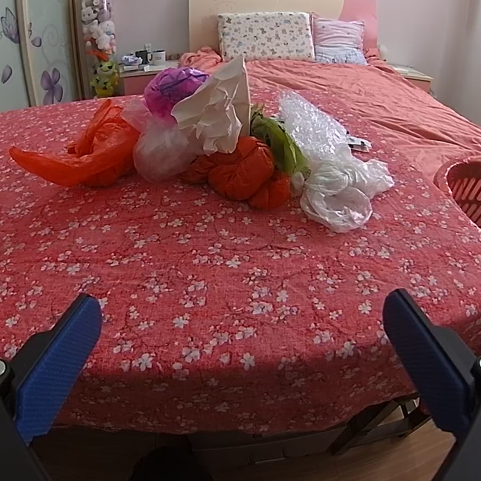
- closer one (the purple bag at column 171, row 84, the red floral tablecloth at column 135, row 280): red floral tablecloth
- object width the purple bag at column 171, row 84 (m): 0.06
